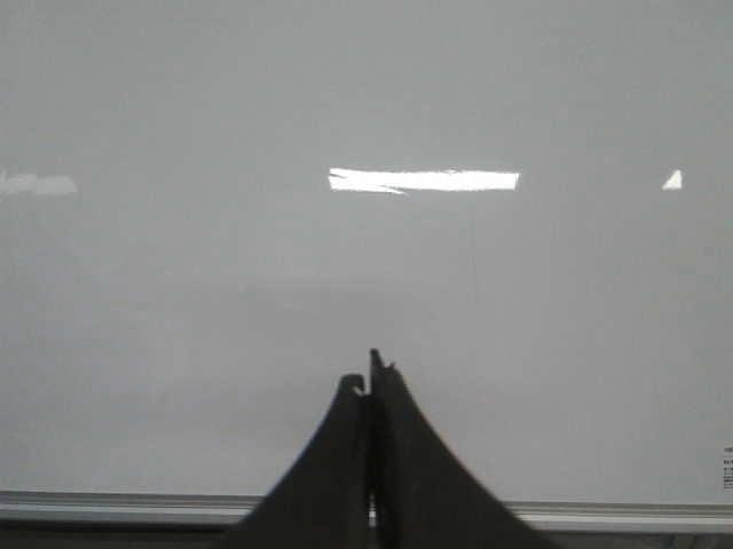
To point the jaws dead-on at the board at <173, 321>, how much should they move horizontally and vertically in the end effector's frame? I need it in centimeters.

Left by 12.7 centimeters / down by 9.4 centimeters

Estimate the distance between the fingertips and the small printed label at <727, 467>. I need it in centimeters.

35.6 centimeters

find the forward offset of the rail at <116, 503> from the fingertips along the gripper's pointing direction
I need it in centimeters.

19.5 centimeters

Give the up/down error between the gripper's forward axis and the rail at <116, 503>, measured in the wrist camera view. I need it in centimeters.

Down by 21.0 centimeters

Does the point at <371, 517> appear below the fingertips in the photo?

Yes

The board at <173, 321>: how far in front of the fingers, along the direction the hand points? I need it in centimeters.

22.9 centimeters

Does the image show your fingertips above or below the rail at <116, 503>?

Above

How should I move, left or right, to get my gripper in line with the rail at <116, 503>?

Left

